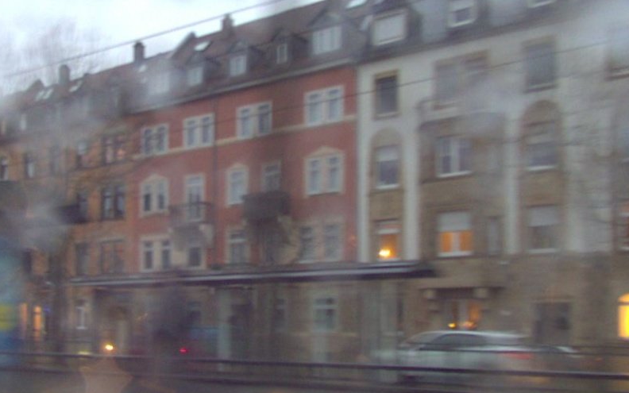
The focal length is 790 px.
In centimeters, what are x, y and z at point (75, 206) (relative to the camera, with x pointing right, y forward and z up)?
(-258, 841, -8)

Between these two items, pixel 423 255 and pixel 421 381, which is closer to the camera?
pixel 421 381

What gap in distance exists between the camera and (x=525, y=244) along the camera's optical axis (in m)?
37.3

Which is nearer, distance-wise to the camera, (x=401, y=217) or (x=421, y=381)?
(x=421, y=381)

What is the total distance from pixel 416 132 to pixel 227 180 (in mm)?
11045

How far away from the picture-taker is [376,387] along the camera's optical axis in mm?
17410

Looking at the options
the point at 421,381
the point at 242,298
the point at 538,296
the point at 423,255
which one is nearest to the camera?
the point at 421,381

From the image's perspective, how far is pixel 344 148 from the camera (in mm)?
42248

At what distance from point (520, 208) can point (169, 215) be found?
19.6 m

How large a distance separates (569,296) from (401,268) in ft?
24.1

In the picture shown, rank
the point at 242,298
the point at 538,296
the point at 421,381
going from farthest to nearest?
the point at 242,298, the point at 538,296, the point at 421,381

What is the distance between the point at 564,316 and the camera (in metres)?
37.5

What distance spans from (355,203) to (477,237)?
6.73 metres

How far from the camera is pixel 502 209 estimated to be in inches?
1484

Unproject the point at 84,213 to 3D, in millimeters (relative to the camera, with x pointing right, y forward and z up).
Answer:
(-2488, 8450, -151)

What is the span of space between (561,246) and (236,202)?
1646 cm

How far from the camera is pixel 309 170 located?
42924 mm

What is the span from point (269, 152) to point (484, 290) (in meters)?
13.8

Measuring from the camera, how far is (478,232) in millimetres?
37225

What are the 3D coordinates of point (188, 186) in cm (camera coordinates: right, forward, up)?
(-737, 4698, 67)

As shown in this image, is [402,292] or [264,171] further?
[264,171]

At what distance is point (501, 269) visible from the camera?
37.3 m

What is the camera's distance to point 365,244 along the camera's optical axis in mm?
40906
